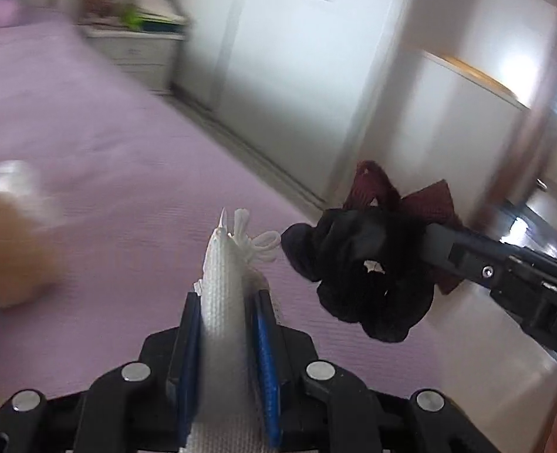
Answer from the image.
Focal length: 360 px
[request] depth of the surface at [533, 187]
Answer in cm. Number only.
[reply] 233.6
[request] Need depth of the surface at [510, 94] from the camera. Answer in cm. Number only.
[reply] 102.9
[request] For this photo, is the surface at [165, 113] or the surface at [187, 61] closer to the camera?
[reply] surface at [165, 113]
[request] Compute the norm of the vector from the surface at [13, 29] to the surface at [165, 113]. Answer in cm. Number only.
[reply] 91.8
[request] How much more distant than the surface at [165, 148] is the surface at [445, 155] (cm)? Number only.
[reply] 71.3
[request] Along the viewing direction, how far away is the surface at [13, 29] (cm)? Number only.
[reply] 83.9
